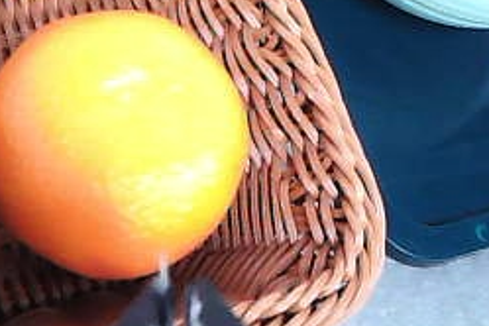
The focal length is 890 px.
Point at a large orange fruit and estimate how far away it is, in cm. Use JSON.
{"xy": [110, 136], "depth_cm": 23.3}
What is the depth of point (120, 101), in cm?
23.7
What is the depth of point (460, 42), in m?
0.362
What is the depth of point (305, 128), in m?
0.263
